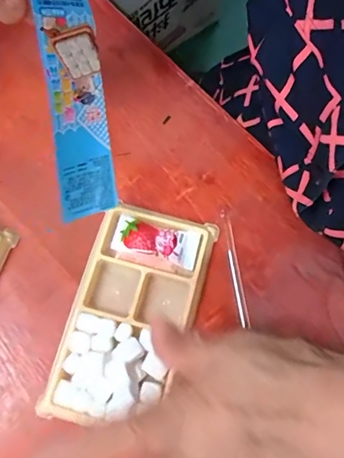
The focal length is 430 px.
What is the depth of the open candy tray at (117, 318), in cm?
27.3
